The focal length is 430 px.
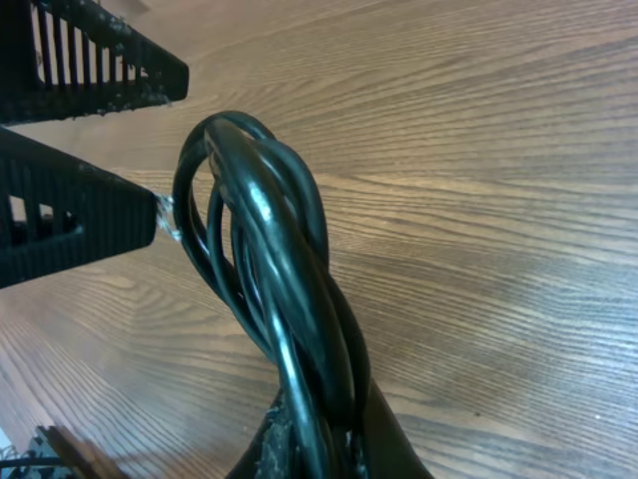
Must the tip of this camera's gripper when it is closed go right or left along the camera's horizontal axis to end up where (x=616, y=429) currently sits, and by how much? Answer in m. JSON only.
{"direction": "right", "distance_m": 0.155}

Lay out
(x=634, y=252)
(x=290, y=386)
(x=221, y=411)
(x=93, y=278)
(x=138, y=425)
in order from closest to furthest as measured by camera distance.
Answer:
(x=290, y=386) < (x=634, y=252) < (x=221, y=411) < (x=138, y=425) < (x=93, y=278)

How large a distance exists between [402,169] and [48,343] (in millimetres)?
605

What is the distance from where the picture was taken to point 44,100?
6.93 inches

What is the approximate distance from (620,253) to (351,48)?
34.9 centimetres

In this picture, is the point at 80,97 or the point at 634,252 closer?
the point at 80,97

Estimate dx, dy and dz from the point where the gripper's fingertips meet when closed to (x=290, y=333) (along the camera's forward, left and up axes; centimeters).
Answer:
(-2.4, 1.0, 1.9)

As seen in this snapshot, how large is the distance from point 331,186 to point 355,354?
0.351 meters

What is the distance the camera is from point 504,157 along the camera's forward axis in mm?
317

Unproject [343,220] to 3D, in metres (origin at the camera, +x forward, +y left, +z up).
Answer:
(0.394, -0.023, 0.018)

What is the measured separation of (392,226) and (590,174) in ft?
0.489

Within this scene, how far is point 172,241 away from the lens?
0.558m

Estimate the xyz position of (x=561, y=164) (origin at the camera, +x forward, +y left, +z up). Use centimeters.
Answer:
(28.9, -16.9, 5.2)

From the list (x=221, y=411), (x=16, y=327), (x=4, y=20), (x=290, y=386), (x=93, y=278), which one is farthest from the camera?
(x=16, y=327)

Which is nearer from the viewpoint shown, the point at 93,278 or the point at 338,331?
the point at 338,331

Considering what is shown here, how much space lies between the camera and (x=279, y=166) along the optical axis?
90 millimetres

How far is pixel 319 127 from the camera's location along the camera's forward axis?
0.461m

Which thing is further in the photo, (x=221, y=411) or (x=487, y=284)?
(x=221, y=411)

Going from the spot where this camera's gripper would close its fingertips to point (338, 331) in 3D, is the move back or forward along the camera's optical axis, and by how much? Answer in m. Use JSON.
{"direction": "back", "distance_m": 0.024}

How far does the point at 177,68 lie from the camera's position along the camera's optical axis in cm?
17.5

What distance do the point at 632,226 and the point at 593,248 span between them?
0.025 meters

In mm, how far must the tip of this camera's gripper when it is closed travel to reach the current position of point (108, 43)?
153

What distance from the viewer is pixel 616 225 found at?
10.04 inches

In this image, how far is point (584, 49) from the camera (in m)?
0.307

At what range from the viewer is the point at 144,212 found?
10.1 cm

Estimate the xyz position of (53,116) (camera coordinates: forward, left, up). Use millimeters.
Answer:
(180, 107, 50)

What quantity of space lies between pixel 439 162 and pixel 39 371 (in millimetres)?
649
